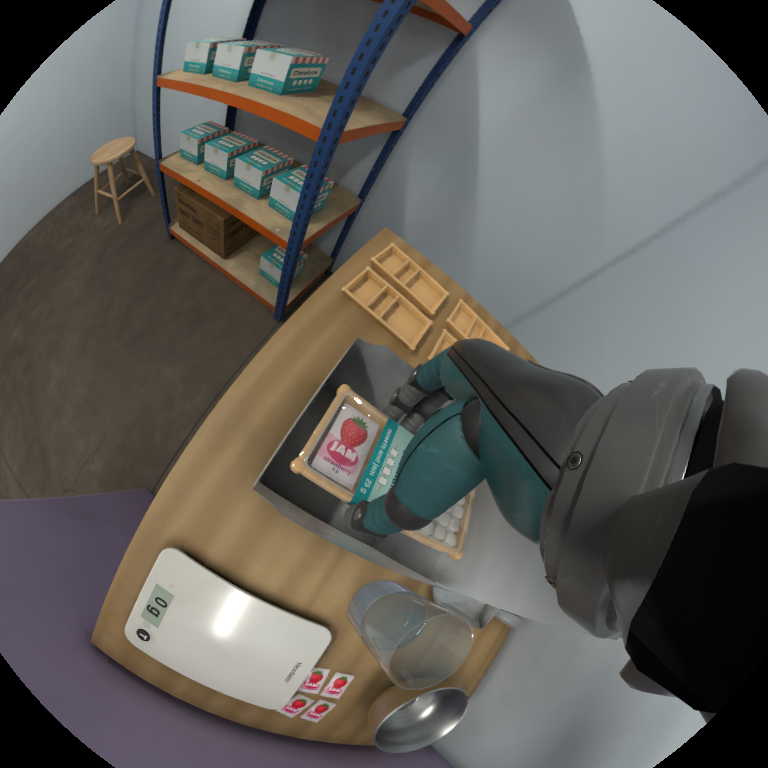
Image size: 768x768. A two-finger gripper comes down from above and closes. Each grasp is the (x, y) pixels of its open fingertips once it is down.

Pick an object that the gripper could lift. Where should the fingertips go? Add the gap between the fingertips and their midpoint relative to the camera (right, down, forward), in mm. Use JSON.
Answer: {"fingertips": [[360, 290], [402, 315]], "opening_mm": 76, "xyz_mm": [-3, -124, 420]}

